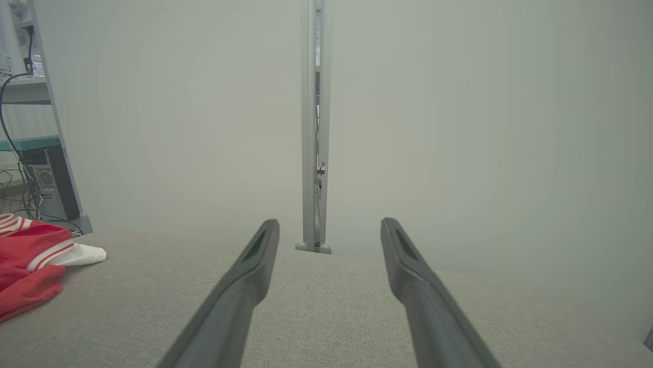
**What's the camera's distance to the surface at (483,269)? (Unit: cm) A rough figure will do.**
66cm

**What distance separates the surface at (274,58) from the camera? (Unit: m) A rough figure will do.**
0.65m

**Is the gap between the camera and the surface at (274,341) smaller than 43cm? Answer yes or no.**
Yes

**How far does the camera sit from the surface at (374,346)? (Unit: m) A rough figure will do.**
0.27m

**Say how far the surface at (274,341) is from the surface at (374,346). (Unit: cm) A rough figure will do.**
11cm

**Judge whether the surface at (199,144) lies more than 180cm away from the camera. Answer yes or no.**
No

